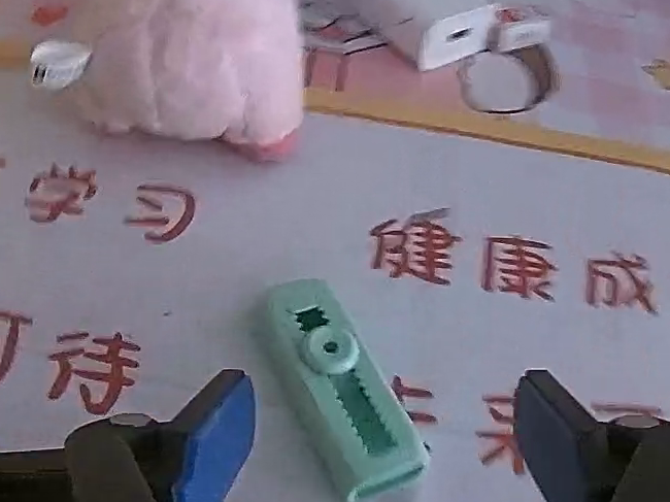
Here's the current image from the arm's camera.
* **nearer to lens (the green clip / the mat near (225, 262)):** The green clip
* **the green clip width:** 2.5 centimetres
